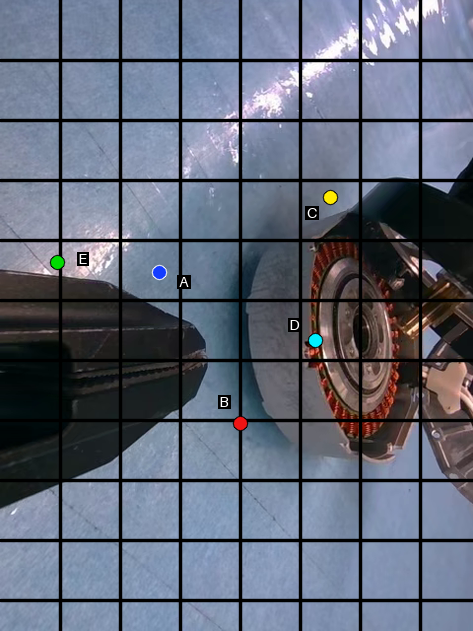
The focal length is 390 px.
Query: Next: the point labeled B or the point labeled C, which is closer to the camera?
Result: The point labeled B.
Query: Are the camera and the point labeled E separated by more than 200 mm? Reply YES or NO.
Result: NO.
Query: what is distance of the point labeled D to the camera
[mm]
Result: Roughly 130 mm.
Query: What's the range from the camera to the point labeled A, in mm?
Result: Roughly 129 mm.
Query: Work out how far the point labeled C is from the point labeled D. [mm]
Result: Roughly 111 mm.
